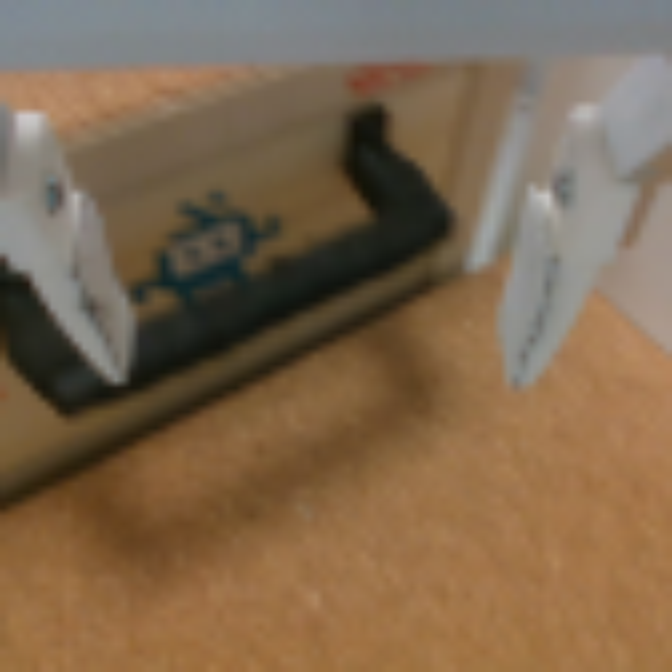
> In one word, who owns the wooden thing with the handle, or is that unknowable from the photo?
Unknown
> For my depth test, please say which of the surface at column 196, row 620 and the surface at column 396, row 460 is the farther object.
The surface at column 396, row 460
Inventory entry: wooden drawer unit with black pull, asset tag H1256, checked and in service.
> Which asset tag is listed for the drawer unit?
The drawer unit's asset tag is H1256.
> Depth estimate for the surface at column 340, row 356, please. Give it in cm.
Approx. 53.5 centimetres
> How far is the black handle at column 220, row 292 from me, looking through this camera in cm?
Approx. 36.2 centimetres
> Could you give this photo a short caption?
Gripper open near a drawer handle
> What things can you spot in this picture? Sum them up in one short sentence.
I can see two pale gripper fingers, a wooden panel with a black handle and a blue cartoon figure, and a brown surface.
